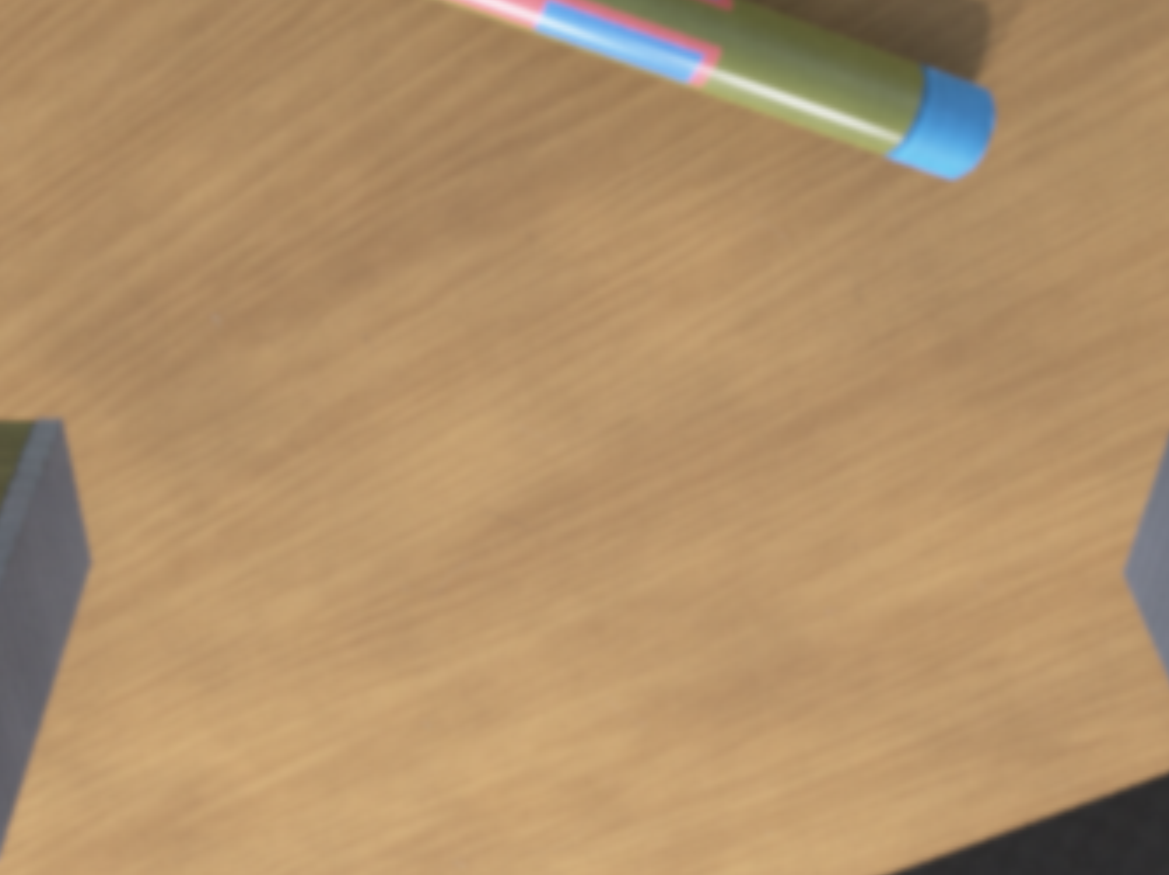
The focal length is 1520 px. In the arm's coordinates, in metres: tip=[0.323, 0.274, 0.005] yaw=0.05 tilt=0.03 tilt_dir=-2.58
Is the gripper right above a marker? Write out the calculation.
Marker: at (617, 8)
Spot straight below the gripper: (596, 21)
Offset right in the picture ≈ 0.002 m
Offset up in the picture ≈ 0.002 m
Picture right, in the arm's axes = (cos(yaw), sin(yaw)) = (cos(0.05), sin(0.05)) = (0.999, 0.050)
Picture up, in the arm's axes = (-sin(yaw), cos(yaw)) = (-0.050, 0.999)
Move = offset right × picture right + offset up × picture up = 0.002 × (0.999, 0.050) + 0.002 × (-0.050, 0.999) = (0.002, 0.002) m
Goal = tip + move = (0.323, 0.274) + (0.002, 0.002) = (0.325, 0.276) m
Distance to move = √(0.002² + 0.002²) = 0.003 m
Lined up (within 0.02 m)? 0.003 < 0.02, so yes
